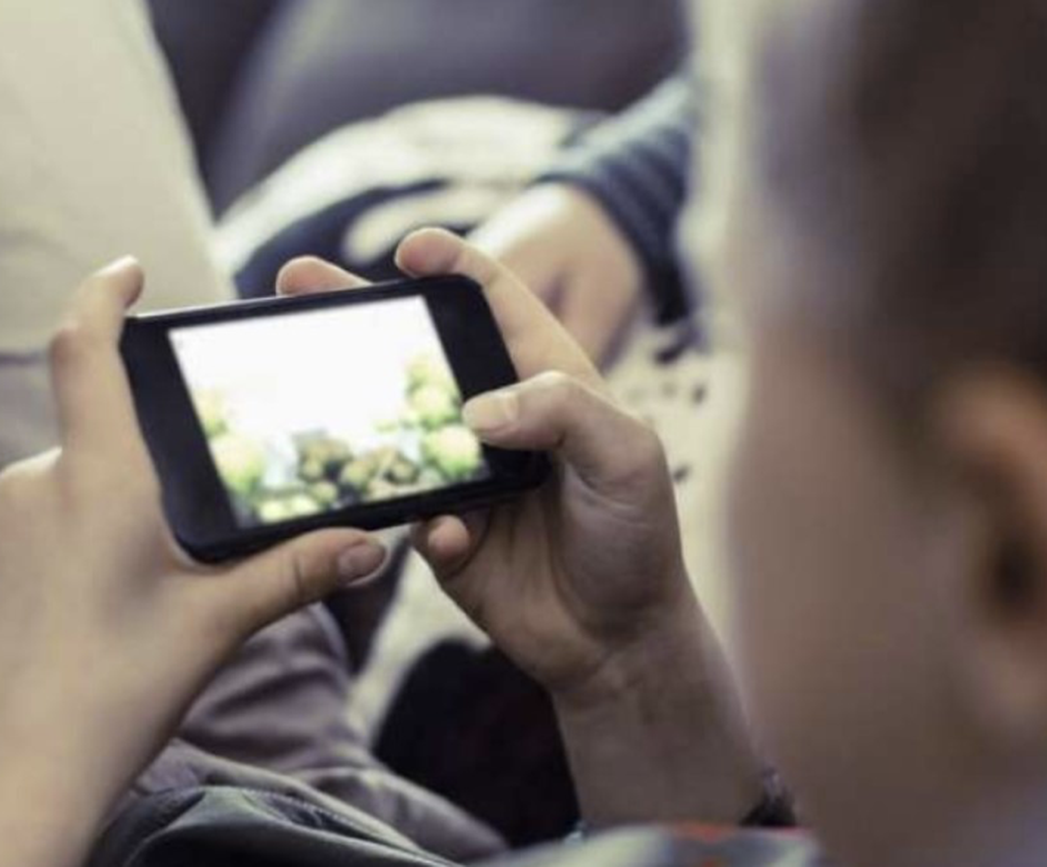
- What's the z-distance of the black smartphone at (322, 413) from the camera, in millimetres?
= 942
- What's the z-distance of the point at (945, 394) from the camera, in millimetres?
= 691
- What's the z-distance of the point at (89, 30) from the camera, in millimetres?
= 1170
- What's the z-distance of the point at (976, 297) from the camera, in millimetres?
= 684
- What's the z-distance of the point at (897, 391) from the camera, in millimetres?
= 699
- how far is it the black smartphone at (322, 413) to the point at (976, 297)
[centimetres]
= 30.4
